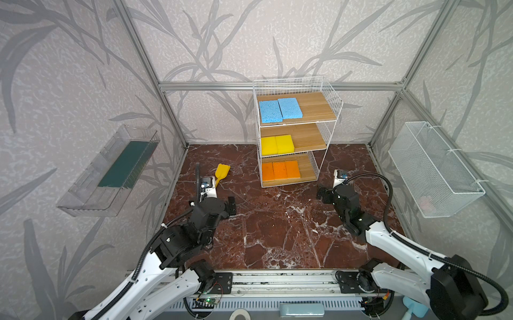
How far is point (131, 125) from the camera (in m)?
0.818
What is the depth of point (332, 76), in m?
0.958
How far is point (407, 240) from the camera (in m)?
0.507
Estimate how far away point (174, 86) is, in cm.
95.7
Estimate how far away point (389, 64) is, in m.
0.908
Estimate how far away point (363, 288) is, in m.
0.722
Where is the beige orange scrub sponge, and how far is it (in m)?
(270, 170), 1.068 m
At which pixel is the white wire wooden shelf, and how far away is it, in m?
(296, 118), 0.744 m
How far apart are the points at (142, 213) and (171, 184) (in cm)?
24.3
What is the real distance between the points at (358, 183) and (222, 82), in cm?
87.5
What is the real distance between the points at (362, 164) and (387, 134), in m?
0.226
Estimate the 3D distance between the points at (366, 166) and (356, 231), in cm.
63.3
